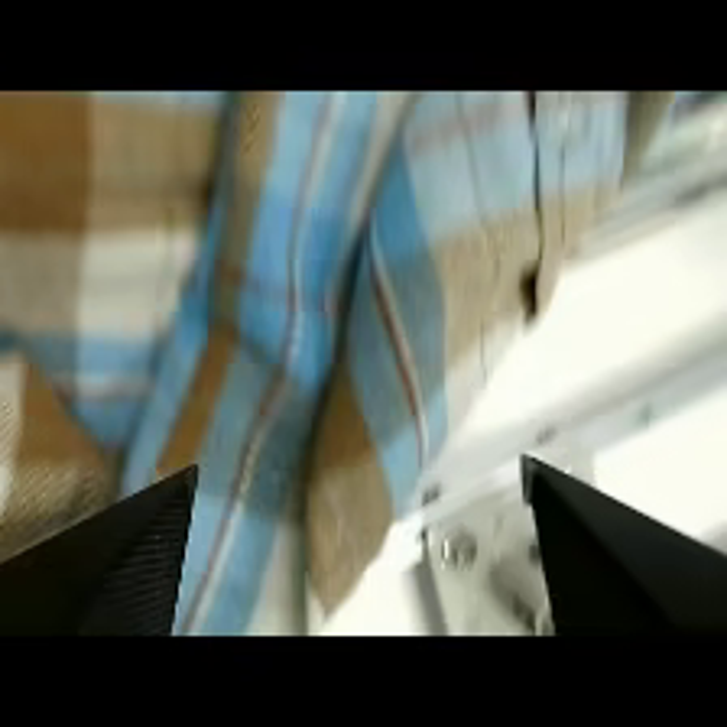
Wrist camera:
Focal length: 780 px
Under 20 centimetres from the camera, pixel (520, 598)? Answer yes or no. no
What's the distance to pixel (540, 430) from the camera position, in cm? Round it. 40
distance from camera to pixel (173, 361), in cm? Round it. 32
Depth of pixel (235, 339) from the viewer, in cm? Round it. 33
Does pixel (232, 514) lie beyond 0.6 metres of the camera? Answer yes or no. no
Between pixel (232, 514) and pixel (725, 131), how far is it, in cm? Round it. 30
